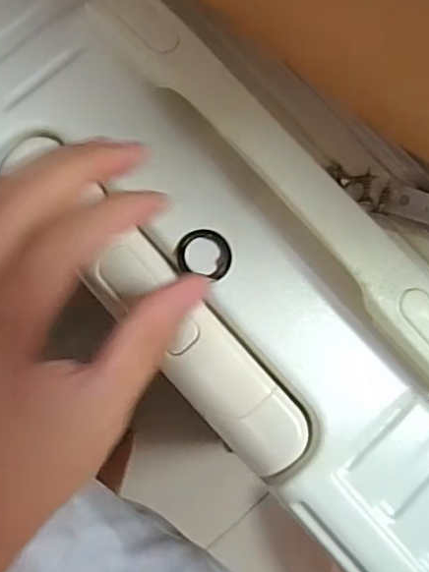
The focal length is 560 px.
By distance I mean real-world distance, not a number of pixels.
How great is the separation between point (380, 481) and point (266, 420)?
0.162ft

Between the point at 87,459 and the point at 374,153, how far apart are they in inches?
6.52

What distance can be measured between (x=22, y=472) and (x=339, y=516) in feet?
0.40

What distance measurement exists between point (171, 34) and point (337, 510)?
20.1 centimetres

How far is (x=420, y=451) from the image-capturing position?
0.23 m

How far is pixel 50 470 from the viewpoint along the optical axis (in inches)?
7.16

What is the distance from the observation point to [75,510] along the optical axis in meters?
0.38

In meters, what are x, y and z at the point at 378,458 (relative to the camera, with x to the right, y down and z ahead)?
(0.064, 0.068, 0.226)

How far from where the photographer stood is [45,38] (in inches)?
9.41

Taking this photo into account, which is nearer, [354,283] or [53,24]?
[354,283]

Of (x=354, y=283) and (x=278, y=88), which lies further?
(x=278, y=88)

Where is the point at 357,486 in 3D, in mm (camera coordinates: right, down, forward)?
(56, 78, 225)

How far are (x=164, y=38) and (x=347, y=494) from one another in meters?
0.20

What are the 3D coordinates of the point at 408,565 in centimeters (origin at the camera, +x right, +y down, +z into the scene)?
(7.4, 10.7, 22.3)

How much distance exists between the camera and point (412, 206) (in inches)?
9.19

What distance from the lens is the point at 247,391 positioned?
9.14 inches

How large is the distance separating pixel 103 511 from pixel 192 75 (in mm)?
301

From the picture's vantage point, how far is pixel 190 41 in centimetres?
22.3

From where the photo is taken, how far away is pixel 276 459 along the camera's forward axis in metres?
0.23

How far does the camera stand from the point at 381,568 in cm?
22.3
